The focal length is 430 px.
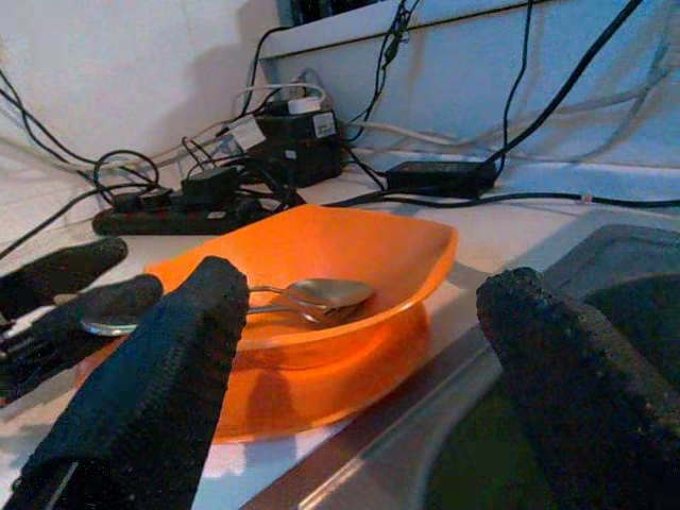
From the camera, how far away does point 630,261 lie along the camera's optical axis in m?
0.332

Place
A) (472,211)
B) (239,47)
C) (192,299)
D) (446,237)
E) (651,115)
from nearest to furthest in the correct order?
(192,299), (446,237), (651,115), (472,211), (239,47)

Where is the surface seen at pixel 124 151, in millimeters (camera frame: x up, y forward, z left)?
(157, 692, 351)

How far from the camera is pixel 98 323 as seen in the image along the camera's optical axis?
0.641ft

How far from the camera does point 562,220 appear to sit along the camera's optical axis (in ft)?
1.346

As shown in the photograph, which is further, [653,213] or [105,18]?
[105,18]

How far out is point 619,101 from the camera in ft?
1.287

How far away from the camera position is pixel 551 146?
45.9 cm

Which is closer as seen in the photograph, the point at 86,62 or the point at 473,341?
the point at 473,341

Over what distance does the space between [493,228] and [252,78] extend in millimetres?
590

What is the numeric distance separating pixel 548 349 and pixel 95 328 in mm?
192

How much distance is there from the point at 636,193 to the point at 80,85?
0.750 metres

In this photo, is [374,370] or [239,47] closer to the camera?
[374,370]

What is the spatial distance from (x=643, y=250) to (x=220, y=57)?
718 mm

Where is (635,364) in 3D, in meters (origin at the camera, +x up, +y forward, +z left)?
(-0.018, 0.064, -0.045)

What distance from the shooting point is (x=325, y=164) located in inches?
26.48

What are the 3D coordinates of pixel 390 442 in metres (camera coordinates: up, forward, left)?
(-0.095, 0.206, -0.025)

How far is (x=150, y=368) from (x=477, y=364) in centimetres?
22.2

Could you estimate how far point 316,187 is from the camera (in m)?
0.655

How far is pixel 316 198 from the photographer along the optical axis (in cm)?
60.8

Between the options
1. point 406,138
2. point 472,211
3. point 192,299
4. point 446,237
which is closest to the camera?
point 192,299

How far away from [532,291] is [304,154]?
0.589m

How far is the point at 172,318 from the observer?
0.073 m
